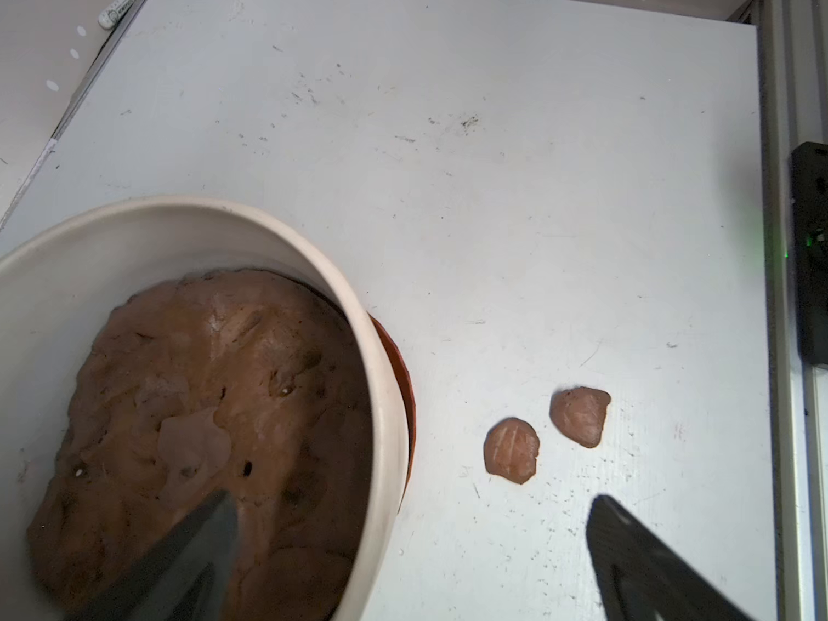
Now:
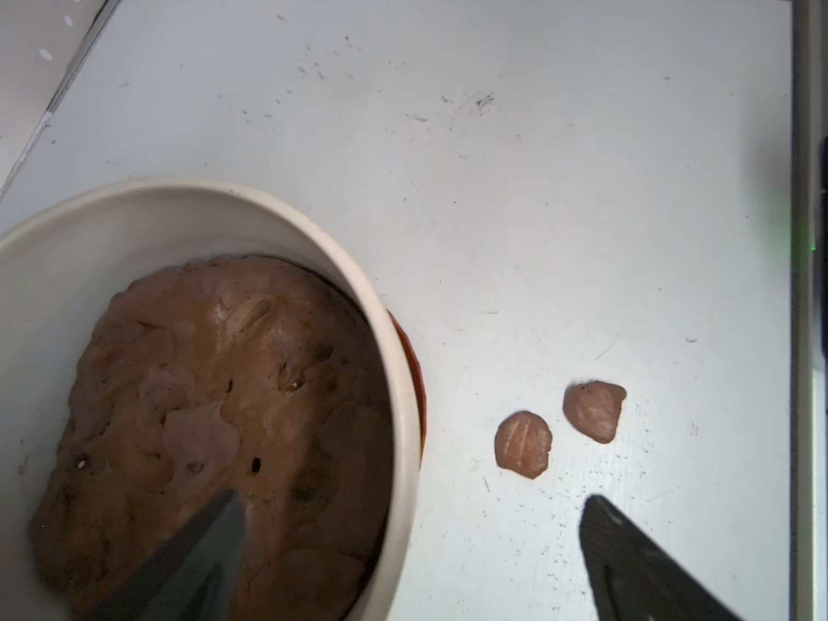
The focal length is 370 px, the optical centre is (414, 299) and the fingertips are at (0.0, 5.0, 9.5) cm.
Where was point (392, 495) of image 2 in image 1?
[370, 488]
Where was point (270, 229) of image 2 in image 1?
[262, 244]
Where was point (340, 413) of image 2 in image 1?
[328, 417]
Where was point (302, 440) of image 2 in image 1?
[292, 443]
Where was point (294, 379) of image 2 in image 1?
[285, 385]
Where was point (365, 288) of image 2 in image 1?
[346, 294]
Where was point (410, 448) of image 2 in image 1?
[390, 442]
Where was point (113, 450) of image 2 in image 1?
[110, 457]
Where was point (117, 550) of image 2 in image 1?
[111, 555]
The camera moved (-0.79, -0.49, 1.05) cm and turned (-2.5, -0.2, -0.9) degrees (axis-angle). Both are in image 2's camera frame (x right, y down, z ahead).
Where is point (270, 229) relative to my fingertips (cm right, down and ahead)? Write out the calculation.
In image 1: (262, 244)
Lens distortion: small
With the camera's turn undone = (262, 244) rotated by (2.5, 0.2, 0.9) degrees = (263, 225)
Shift in x = 263 - 270 = -7 px, too small to triangulate
Estimated depth ≈ 16.6 cm
Right of the camera ≈ -6.4 cm
Down from the camera ≈ -2.9 cm
Offset = (right, down, depth) - fingertips = (-6.4, -2.9, 16.6) - (0.0, 5.0, 9.5) = (-6.4, -7.9, 7.1) cm
Between the fingers? no
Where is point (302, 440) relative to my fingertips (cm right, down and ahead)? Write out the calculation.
In image 1: (292, 443)
Lens distortion: small
With the camera's turn undone = (292, 443) rotated by (2.5, 0.2, 0.9) degrees = (293, 423)
Shift in y = 423 - 440 = -17 px
Pixels from centre = 423 - 299 = 124 px
Depth = (focal length · move down - pixels from centre · move ahead) / shift = (370 · (-0.49) - 124 · 1.05) / (-17) = (-181.3 - 130.2) / (-17) = -311.5 / (-17) = 18.3 cm
Right of the camera ≈ -5.5 cm
Down from the camera ≈ 6.5 cm
Offset = (right, down, depth) - fingertips = (-5.5, 6.5, 18.3) - (0.0, 5.0, 9.5) = (-5.5, 1.5, 8.8) cm
Between the fingers? no
